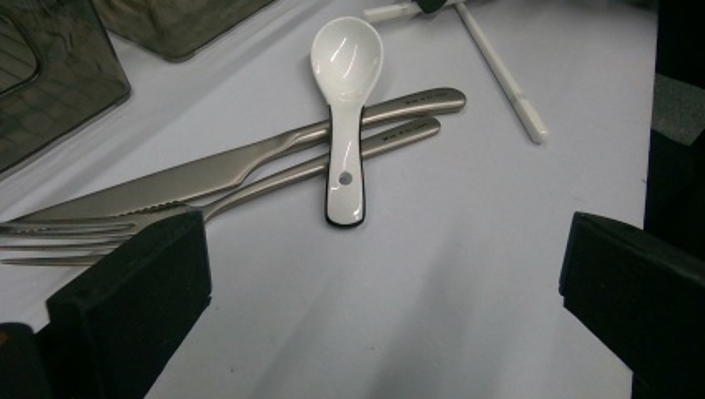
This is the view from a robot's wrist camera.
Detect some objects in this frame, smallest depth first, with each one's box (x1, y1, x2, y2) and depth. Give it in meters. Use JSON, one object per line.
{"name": "metal fork", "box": [0, 118, 441, 266], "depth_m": 0.146}
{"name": "transparent dark plastic container", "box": [0, 0, 131, 180], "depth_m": 0.160}
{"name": "metal table knife", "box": [15, 88, 466, 221], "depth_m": 0.170}
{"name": "white plastic stick", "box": [456, 3, 549, 145], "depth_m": 0.207}
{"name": "white ceramic spoon", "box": [311, 17, 384, 226], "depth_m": 0.211}

